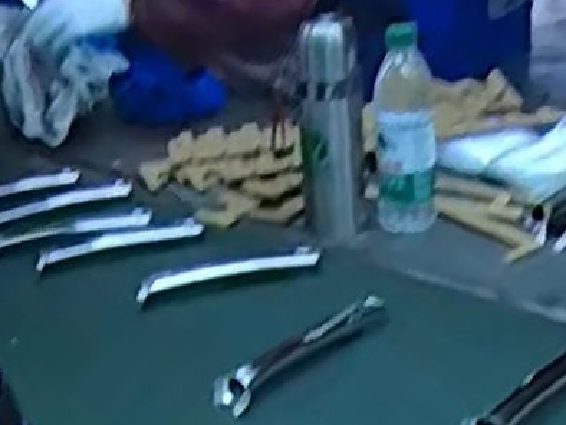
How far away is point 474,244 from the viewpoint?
1087 millimetres

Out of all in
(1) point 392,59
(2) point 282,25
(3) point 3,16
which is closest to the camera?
(1) point 392,59

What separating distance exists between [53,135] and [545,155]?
68.3 cm

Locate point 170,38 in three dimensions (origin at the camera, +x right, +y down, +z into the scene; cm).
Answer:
(-16.7, -25.7, 146.2)

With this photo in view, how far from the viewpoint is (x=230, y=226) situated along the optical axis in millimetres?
1173

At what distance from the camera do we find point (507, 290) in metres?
0.990

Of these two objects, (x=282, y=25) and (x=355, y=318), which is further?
(x=282, y=25)

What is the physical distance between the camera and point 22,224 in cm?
119.3

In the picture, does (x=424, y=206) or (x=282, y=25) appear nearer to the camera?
(x=424, y=206)

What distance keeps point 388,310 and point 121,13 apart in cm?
68.2

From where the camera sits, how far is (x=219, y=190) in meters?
1.280

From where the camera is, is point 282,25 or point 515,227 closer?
point 515,227

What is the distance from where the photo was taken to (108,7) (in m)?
1.397

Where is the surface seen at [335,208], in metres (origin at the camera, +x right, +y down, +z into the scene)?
(0.058, -0.004, 1.119)

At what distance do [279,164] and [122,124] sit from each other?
433 millimetres

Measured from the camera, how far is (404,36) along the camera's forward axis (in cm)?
105.1

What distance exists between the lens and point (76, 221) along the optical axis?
118.8 cm

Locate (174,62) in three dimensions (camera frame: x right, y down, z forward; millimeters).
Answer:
(-163, -226, 1490)

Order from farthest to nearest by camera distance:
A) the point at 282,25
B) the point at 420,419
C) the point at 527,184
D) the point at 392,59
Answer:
the point at 282,25 > the point at 527,184 > the point at 392,59 > the point at 420,419

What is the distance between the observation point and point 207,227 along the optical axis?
1169mm

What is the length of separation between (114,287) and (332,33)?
35.3 cm

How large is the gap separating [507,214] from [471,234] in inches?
1.88

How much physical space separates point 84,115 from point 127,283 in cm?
57.9
